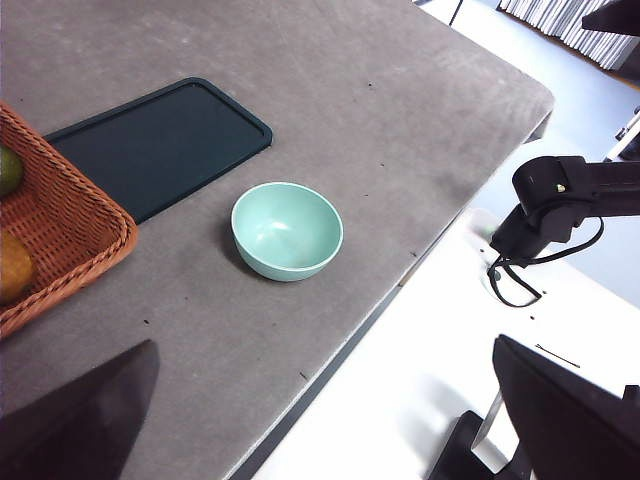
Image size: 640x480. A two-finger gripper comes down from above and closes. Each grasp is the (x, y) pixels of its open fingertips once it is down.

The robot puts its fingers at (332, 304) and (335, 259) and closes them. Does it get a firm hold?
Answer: No

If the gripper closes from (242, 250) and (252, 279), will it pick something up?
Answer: No

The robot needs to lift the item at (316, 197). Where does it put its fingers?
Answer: [[255, 293], [264, 257]]

